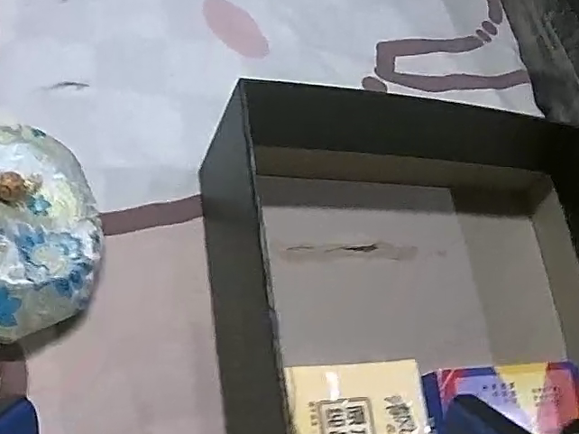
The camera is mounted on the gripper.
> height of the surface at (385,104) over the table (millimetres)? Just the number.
60
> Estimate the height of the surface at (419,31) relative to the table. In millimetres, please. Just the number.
0
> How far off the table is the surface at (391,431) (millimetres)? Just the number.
32
